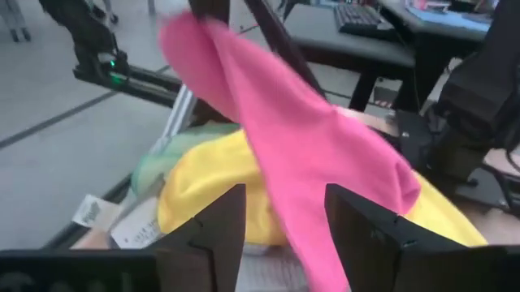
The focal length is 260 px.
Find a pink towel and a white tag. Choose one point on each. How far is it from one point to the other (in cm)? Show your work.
Pink towel: pixel (317, 149), depth ≈ 23.5 cm
White tag: pixel (98, 212), depth ≈ 22.2 cm
Offset across the image ≈ 19.5 cm
Depth offset = 23.5 - 22.2 = 1.3 cm
Straight-line distance = √(offset across the image² + depth offset²) = √(19.5² + 1.3²) = 19.5 cm
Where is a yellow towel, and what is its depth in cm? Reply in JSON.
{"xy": [215, 166], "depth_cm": 29.0}
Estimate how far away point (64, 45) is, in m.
2.76
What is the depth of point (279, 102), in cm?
20.0
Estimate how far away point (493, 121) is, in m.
0.27
